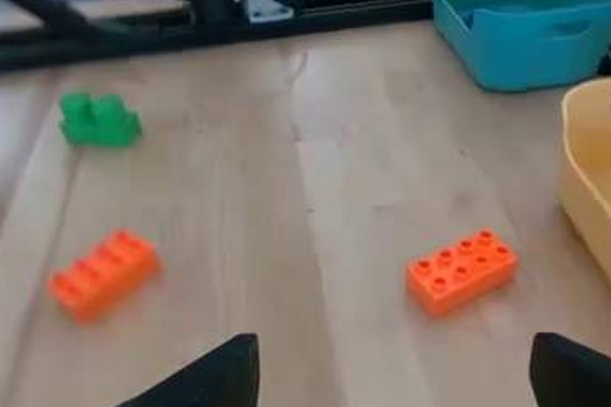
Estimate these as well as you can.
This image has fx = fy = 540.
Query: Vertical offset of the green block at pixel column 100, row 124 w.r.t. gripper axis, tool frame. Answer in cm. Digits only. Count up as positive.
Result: +0.5
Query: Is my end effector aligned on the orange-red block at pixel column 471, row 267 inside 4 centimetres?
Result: No
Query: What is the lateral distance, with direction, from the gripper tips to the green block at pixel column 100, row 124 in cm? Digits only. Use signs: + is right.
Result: -21.8
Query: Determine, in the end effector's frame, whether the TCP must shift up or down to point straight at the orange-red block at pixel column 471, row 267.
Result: down
